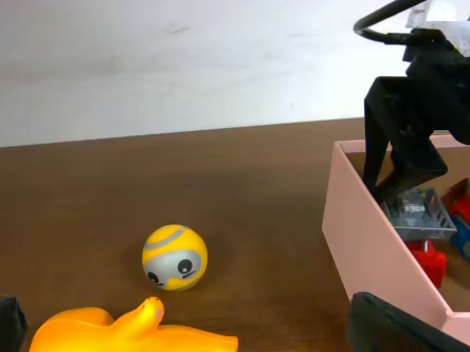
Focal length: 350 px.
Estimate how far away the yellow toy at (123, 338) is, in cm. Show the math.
Actual span ≈ 13.2 cm
Edges: (33, 338), (236, 338)
Span in pixels = 236 − 33 = 203 px
Depth = focal length × actual span ÷ span in pixels = 350 × 13.2 ÷ 203 = 22.8 cm
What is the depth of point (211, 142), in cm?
57.4
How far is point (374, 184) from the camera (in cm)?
25.3
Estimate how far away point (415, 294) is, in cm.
18.4
